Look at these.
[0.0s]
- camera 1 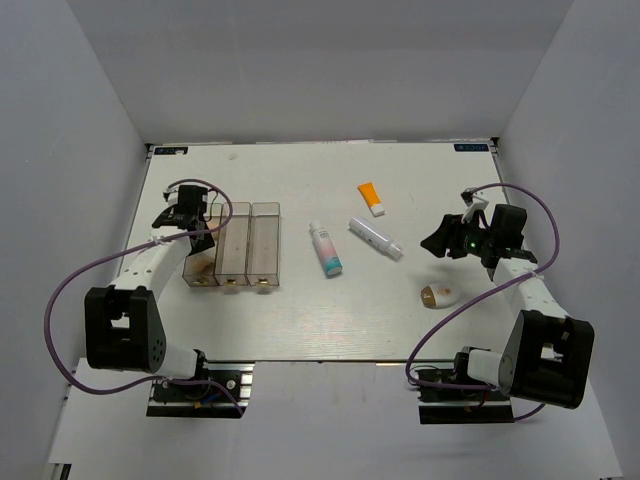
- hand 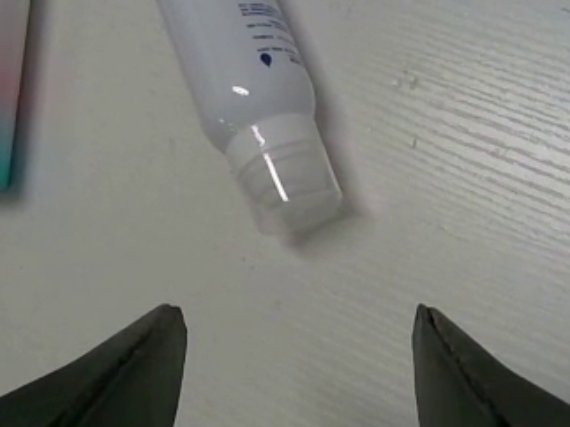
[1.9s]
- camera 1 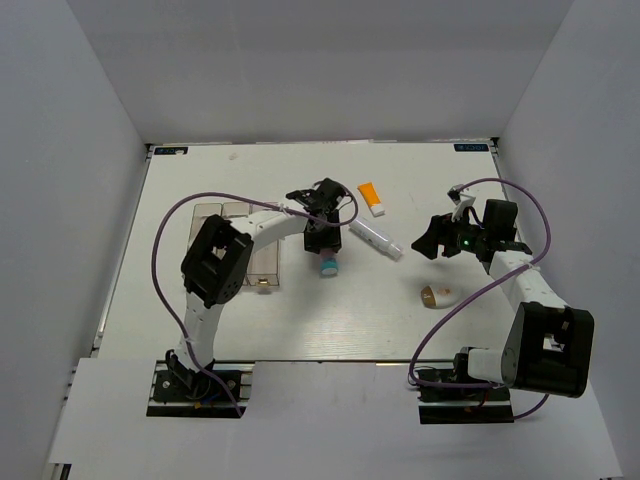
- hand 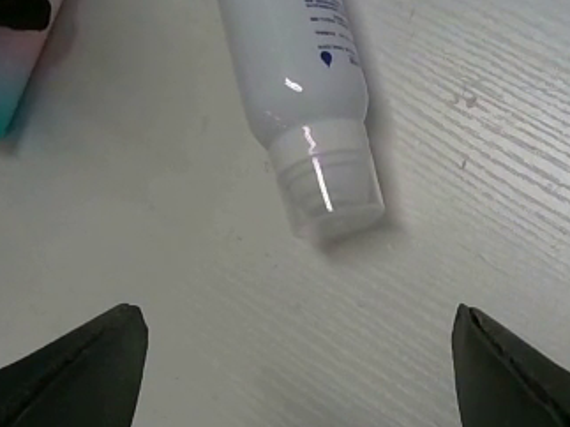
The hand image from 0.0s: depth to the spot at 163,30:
12 inches.
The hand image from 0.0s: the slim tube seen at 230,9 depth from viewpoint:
10 inches.
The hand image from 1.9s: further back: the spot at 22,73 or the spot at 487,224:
The spot at 22,73.
